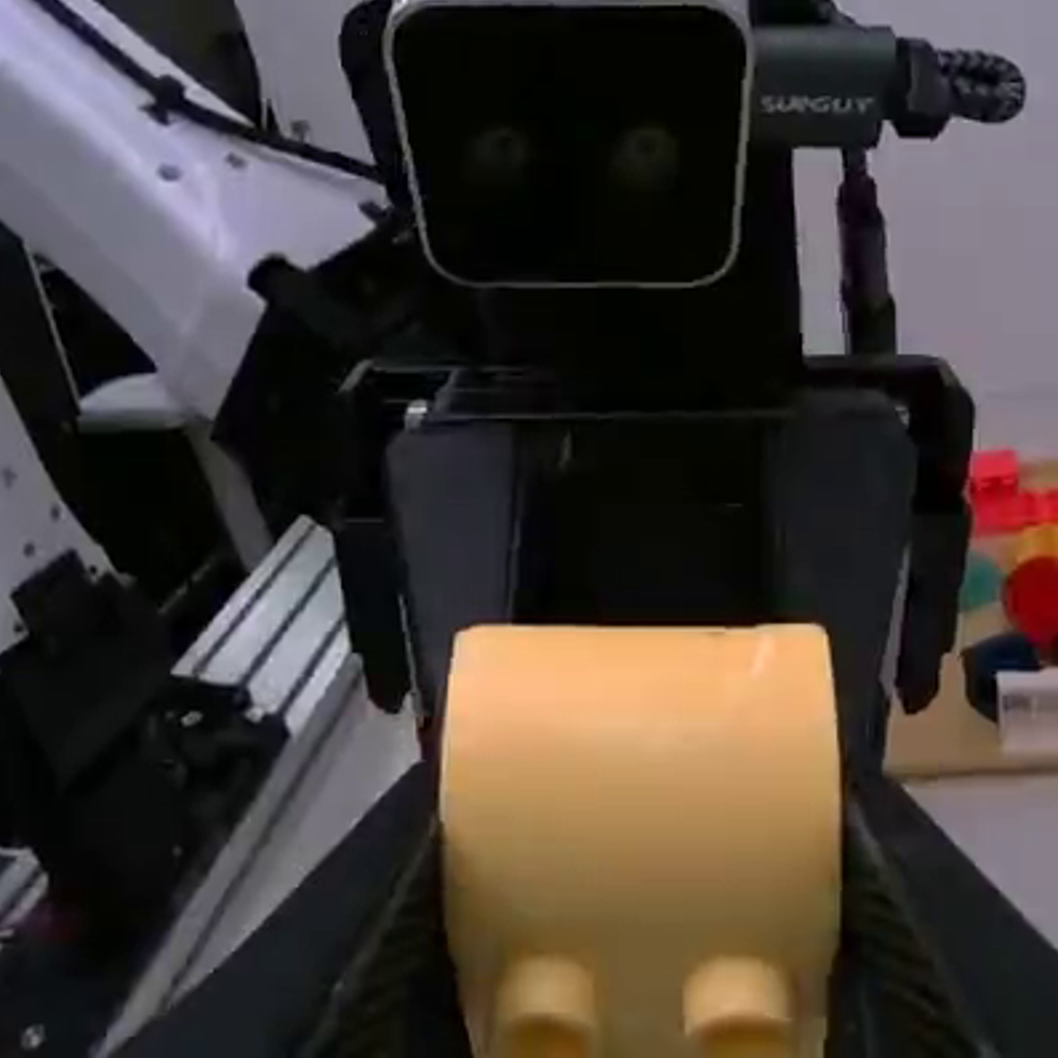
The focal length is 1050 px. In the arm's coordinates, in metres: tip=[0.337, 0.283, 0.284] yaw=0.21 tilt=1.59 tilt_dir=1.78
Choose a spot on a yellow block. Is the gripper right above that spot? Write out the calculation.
Yellow block: at (643, 776)
Going straight down, the gripper lands at: (650, 813)
Error right in the image: about 0.001 m
Error up in the image: about -0.008 m (measured in the arm's xy plane; from this camera angle, the point appears above the landing spot)
Image right, in the arm's axes = (cos(yaw), sin(yaw)) = (cos(0.21), sin(0.21)) = (0.978, 0.208)
Image up, in the arm's axes = (-sin(yaw), cos(yaw)) = (-0.208, 0.978)
Move = error right * image right + error up * image up = 0.001 * (0.978, 0.208) + (-0.008) * (-0.208, 0.978) = (0.003, -0.008) m
Target = tip + move = (0.337, 0.283) + (0.003, -0.008) = (0.340, 0.275) m
Distance to move = sqrt(0.003^2 + (-0.008)^2) = 0.009 m
Lined up (within 0.02 m)? 0.009 < 0.02, so yes
